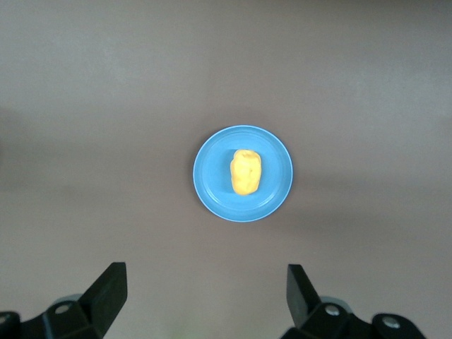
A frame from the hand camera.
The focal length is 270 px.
In the photo, does the lumpy yellow potato sit to the right or to the left of the fingertips?
(A) left
(B) right
Answer:
B
Camera directions only: what left/right, up/down and forward/back move takes the blue plate at pixel x=215, y=192 to the lumpy yellow potato at pixel x=245, y=164?
(A) 5.7cm to the right; 5.7cm up; 5.8cm back
(B) 5.7cm to the right; 5.7cm down; 5.8cm back
(C) 5.7cm to the left; 5.7cm up; 5.8cm back
(D) 5.7cm to the left; 5.7cm down; 5.8cm back
Answer:
A
